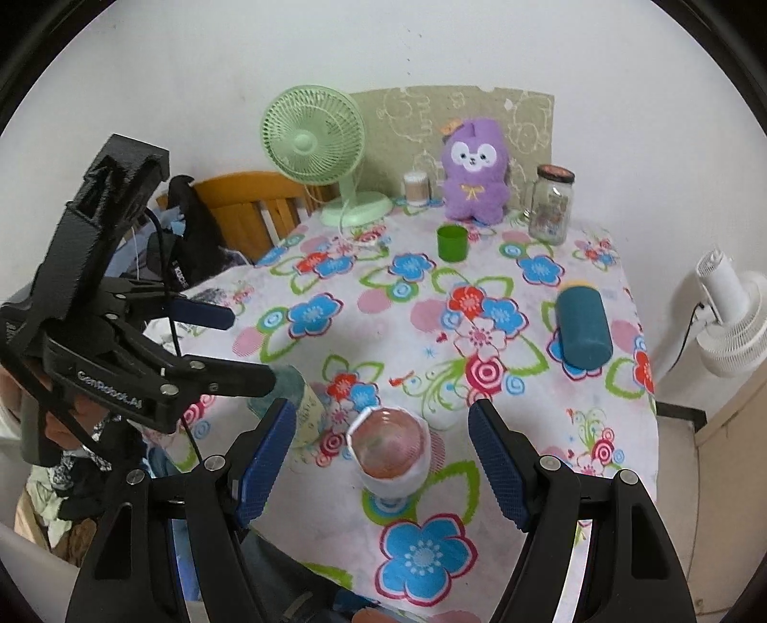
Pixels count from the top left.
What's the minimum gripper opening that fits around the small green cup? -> About 5.0 cm.
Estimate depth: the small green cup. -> About 47.9 cm.
